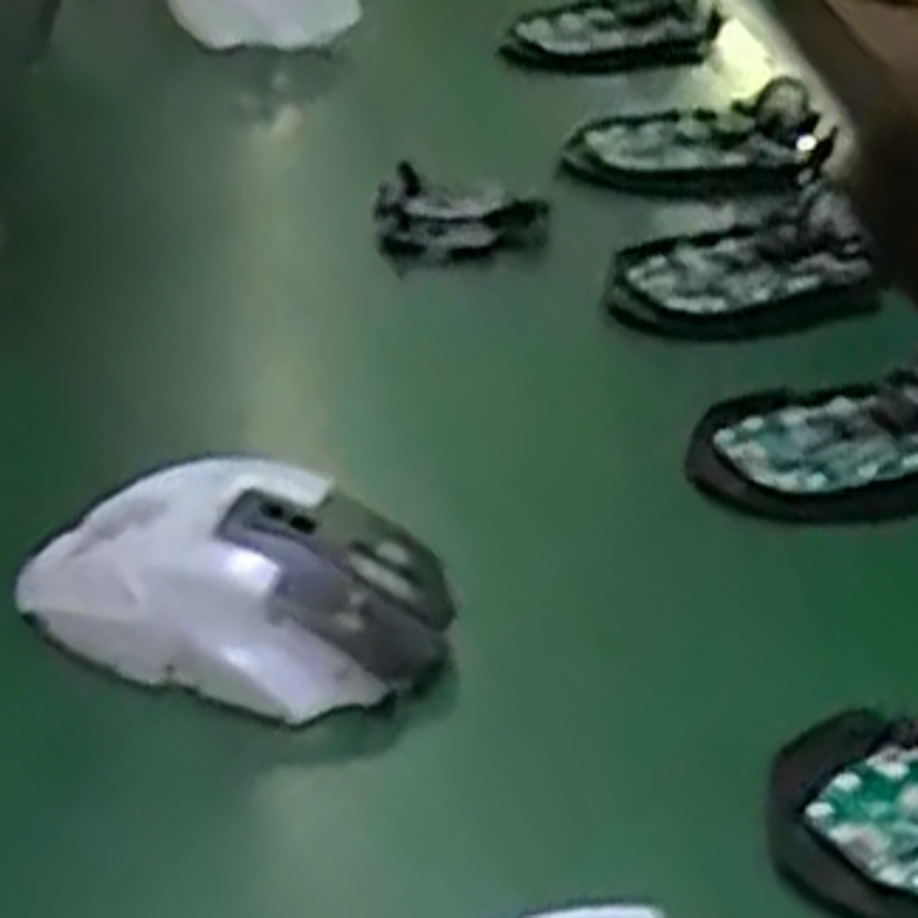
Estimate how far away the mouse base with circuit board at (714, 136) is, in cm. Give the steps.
Endpoints: (568, 173), (823, 114)
Real size ≈ 10.3 cm
Size in the image = √((823 − 568)² + (173 − 114)²) = 262 px
Focal length ≈ 1880 px
Distance from the camera = focal length × real size / size in the image = 1880 × 10.3 / 262 = 73.9 cm
